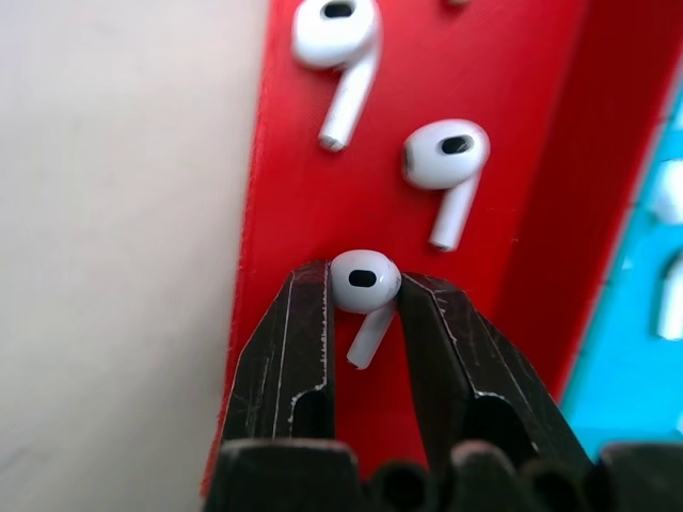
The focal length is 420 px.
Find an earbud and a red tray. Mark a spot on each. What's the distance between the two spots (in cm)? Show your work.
Earbud: at (446, 152), depth ≈ 8.9 cm
Red tray: at (498, 64), depth ≈ 9.4 cm
Difference across the image ≈ 2.5 cm
Depth difference = 9.4 - 8.9 = 0.5 cm
Straight-line distance = sqrt(difference across the image^2 + depth difference^2) = sqrt(2.5^2 + 0.5^2) = 2.5 cm
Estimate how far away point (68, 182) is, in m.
0.09
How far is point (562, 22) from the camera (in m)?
0.09
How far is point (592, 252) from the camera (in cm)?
8.5
